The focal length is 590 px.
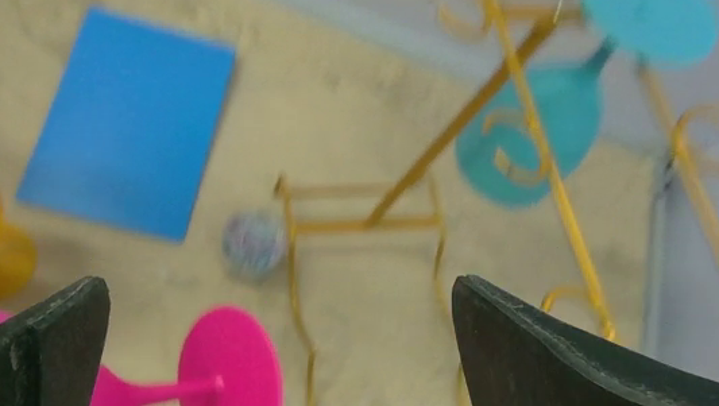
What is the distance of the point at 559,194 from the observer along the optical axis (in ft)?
0.848

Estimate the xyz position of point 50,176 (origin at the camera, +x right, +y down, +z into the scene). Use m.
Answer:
(-0.292, -0.026, 0.522)

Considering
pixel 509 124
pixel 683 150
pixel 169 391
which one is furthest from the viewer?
pixel 509 124

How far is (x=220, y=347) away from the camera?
274mm

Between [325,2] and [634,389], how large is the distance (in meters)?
0.669

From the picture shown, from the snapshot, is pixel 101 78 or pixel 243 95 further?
pixel 243 95

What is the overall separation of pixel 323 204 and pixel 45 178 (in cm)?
27.1

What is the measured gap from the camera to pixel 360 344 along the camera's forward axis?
55.5 cm

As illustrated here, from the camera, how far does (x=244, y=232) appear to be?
52.0cm

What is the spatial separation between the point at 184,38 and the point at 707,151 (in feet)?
2.098

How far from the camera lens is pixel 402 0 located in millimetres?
677

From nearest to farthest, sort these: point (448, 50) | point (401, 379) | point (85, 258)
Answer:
1. point (85, 258)
2. point (401, 379)
3. point (448, 50)

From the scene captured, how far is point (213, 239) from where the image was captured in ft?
1.810

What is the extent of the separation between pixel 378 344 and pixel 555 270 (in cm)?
22.1

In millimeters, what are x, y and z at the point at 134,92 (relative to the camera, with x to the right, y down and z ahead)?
(-229, -113, 575)

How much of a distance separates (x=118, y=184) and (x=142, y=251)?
7.1 cm

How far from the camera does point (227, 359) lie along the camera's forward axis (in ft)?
0.887

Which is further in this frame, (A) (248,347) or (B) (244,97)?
(B) (244,97)

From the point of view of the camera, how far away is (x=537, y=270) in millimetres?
647

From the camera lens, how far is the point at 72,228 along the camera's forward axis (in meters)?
0.513

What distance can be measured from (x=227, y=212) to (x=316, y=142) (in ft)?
0.420

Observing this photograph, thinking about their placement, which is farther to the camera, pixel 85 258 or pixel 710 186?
pixel 710 186

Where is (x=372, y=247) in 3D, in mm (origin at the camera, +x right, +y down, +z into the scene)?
(12, 45, 600)
